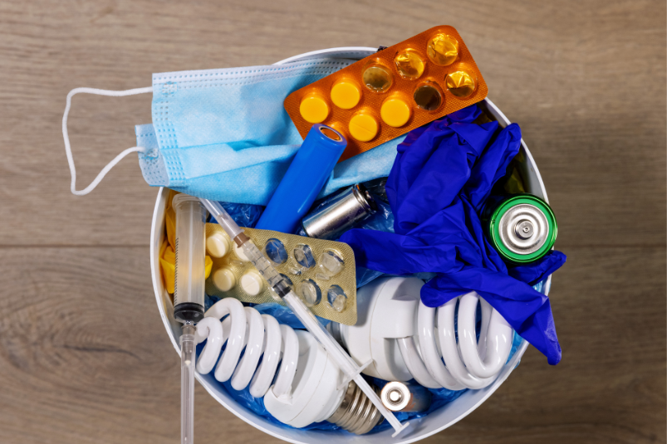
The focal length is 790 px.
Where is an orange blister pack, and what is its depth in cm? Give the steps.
Pixel: (391, 90)
Opposite edges: (293, 122), (474, 62)
Apparent span = √((474 - 293)² + (122 - 62)²) = 191 px
Physical span ≈ 9.5 cm
Distance from the camera = focal length × physical span / apparent span = 790 × 9.5 / 191 = 39.3 cm
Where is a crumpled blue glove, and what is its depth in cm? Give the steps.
Pixel: (454, 225)
Opposite edges: (409, 133), (549, 362)
Apparent span = √((549 - 409)² + (362 - 133)²) = 268 px
Physical span ≈ 12.6 cm
Distance from the camera = focal length × physical span / apparent span = 790 × 12.6 / 268 = 37.1 cm
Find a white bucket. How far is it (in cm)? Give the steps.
Pixel: (343, 438)
Opposite edges: (177, 375), (546, 199)
Apparent span = √((546 - 177)² + (375 - 199)²) = 409 px
Physical span ≈ 20.1 cm
Distance from the camera = focal length × physical span / apparent span = 790 × 20.1 / 409 = 38.8 cm
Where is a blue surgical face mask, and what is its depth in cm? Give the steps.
Pixel: (232, 131)
Opposite edges: (65, 139), (396, 141)
Apparent span = √((396 - 65)² + (141 - 139)²) = 331 px
Physical span ≈ 16.5 cm
Distance from the camera = focal length × physical span / apparent span = 790 × 16.5 / 331 = 39.4 cm
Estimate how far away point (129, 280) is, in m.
0.475
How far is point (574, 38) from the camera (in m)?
0.480
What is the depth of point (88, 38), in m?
0.477
